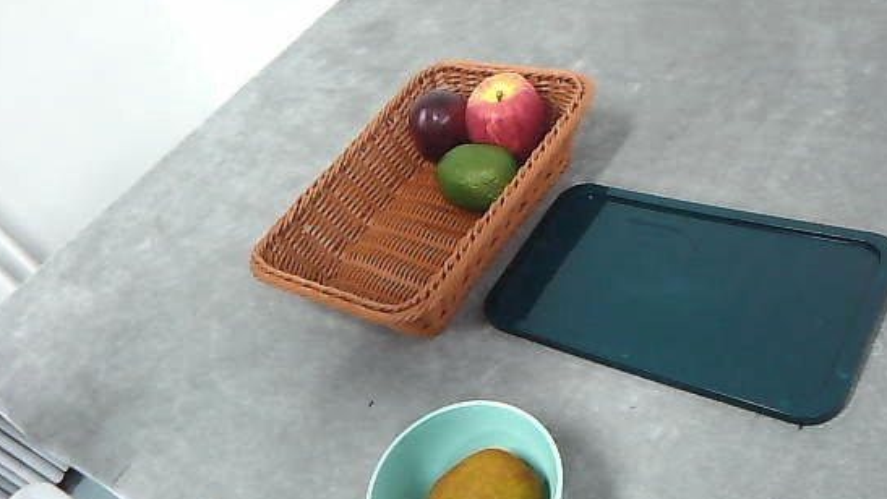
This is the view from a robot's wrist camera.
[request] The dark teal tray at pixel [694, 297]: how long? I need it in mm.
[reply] Probably 268 mm.
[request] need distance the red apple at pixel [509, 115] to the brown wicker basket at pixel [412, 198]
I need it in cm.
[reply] The distance is about 12.3 cm.
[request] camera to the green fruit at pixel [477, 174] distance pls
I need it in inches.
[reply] Estimated at 23.3 in.
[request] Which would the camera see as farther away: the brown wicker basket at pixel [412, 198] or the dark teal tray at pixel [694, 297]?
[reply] The more distant is the brown wicker basket.
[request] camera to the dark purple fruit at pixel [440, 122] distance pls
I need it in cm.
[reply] I'd say 63.8 cm.
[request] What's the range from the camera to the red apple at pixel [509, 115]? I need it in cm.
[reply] Looks like 60.6 cm.
